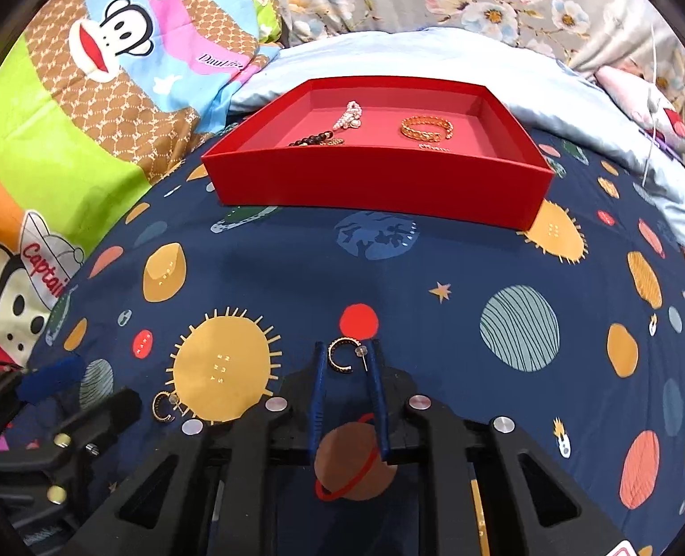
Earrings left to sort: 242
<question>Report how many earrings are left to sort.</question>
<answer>242 earrings</answer>
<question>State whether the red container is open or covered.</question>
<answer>The red container is open at the top.</answer>
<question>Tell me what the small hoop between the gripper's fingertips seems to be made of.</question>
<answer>Gold-coloured metal</answer>
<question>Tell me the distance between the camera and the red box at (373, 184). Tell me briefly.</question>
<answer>Roughly 164 millimetres from the viewpoint.</answer>
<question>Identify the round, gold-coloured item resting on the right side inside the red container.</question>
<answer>It looks like a gold bangle or bracelet.</answer>
